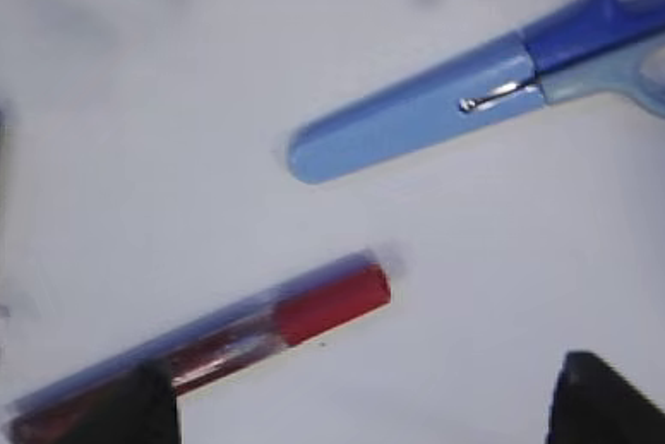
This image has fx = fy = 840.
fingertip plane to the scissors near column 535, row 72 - 0.106 metres
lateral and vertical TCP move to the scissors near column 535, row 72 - 0.047 metres to the right, then 0.015 metres up
